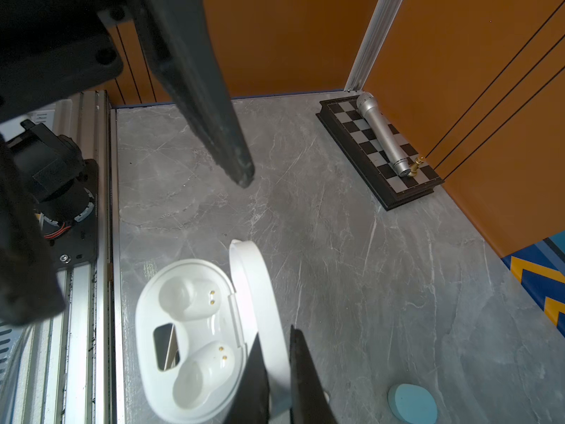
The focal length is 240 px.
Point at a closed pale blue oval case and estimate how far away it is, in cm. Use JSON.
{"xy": [412, 402], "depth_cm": 31.7}
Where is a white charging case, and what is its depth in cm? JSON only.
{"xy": [187, 342], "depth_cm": 9.9}
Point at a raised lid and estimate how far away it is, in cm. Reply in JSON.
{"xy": [253, 280], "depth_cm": 8.4}
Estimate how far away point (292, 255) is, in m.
0.424
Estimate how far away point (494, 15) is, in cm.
46.0
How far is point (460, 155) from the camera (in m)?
0.566
